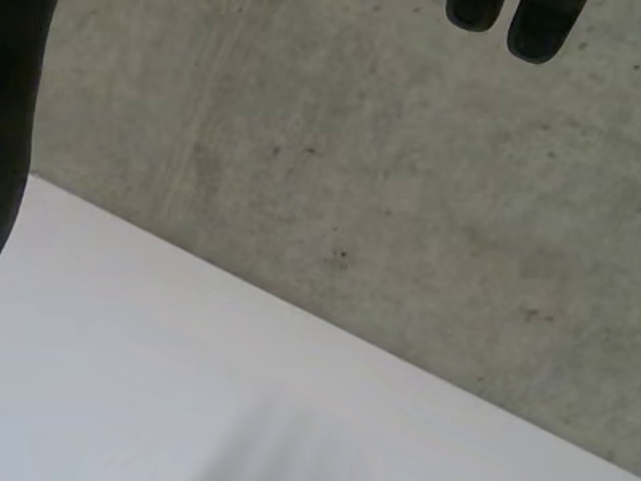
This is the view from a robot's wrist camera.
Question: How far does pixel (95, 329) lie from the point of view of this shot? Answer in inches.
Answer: Its depth is about 21.7 inches.

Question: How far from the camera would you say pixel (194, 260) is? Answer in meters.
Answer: About 0.713 meters.

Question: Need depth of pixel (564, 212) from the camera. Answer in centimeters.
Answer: Roughly 63.2 centimeters.

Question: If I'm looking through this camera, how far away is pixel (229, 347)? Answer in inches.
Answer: The camera is 23.9 inches from pixel (229, 347).

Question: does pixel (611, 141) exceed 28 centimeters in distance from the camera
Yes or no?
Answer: Yes

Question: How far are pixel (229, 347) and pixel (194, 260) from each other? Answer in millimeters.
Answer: Straight line: 144 millimeters.

